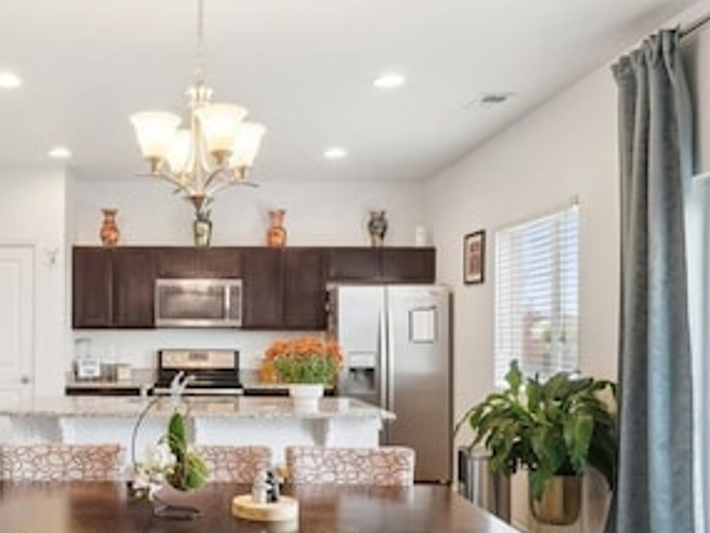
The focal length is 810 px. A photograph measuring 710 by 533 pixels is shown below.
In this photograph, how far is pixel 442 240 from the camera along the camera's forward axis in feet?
23.2

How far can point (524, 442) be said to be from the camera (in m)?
4.08

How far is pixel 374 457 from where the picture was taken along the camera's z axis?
10.2ft

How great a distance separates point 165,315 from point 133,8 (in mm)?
3753

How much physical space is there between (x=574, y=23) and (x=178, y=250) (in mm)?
3888

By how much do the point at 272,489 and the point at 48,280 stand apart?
4.41 meters

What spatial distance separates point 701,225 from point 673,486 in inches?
42.4

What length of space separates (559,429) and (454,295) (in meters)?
2.72

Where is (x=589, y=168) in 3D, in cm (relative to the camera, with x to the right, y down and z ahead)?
(116, -49, 455)

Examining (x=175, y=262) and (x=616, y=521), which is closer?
(x=616, y=521)

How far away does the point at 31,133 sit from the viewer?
5.23 meters

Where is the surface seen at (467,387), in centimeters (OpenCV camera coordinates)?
(80, 92, 632)

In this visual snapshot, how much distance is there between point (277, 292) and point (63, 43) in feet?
11.6

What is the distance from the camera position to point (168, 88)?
4.40 meters

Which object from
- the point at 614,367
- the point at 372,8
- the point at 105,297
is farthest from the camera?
the point at 105,297

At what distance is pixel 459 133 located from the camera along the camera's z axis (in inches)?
227

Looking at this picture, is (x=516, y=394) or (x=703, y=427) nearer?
(x=703, y=427)

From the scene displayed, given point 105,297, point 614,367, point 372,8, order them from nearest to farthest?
point 372,8 → point 614,367 → point 105,297

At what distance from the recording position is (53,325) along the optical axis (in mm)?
6115

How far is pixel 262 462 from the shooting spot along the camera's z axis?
2857 mm

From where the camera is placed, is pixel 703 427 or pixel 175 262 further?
pixel 175 262

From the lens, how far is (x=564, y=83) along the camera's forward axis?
15.4ft

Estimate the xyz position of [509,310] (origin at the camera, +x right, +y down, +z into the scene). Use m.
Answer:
(0.98, 0.30, 5.67)
